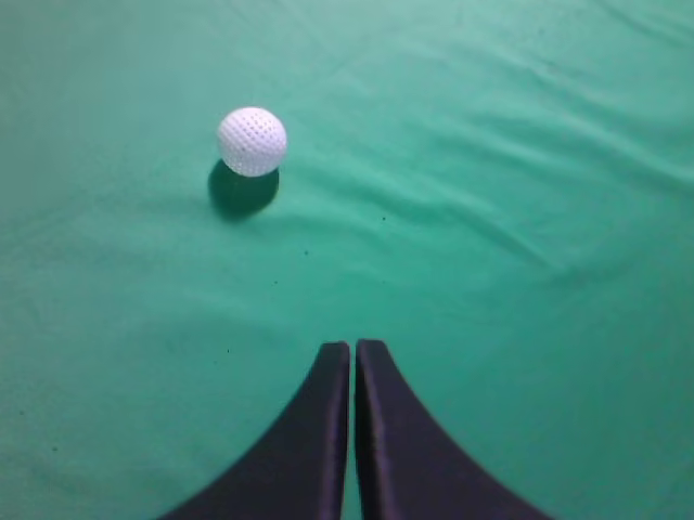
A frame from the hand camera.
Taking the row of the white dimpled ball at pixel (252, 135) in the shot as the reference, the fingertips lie below it.
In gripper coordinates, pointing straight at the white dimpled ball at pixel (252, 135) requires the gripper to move up.
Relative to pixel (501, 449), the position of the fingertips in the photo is higher.
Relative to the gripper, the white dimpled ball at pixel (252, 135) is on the left.
